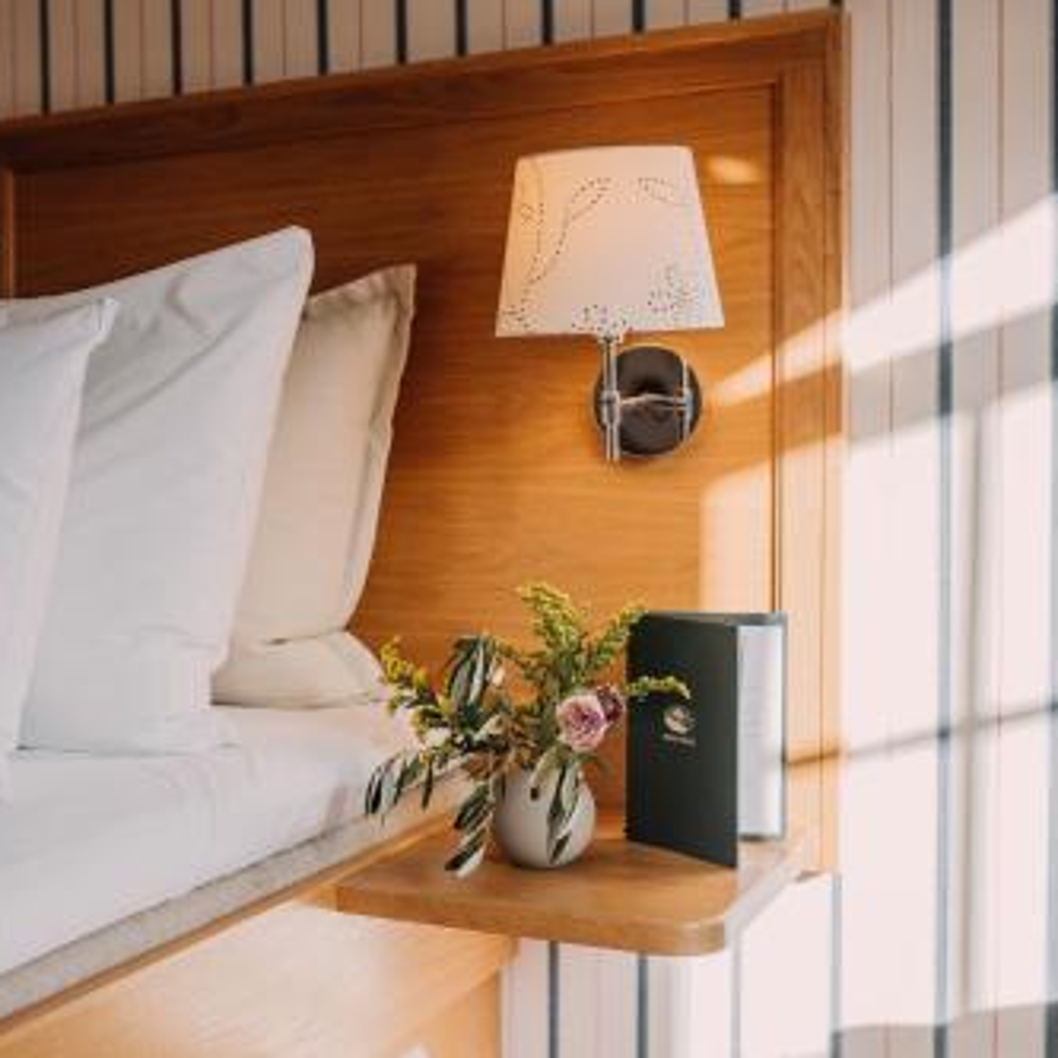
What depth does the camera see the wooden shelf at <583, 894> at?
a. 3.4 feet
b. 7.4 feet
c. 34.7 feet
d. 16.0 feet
b

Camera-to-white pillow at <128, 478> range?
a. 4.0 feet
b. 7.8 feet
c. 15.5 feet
b

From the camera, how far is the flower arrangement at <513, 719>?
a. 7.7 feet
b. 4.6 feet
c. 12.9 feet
a

